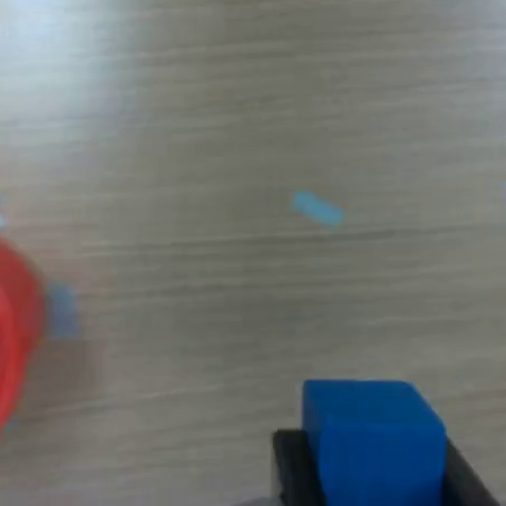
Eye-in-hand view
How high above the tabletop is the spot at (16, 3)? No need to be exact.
0 mm.
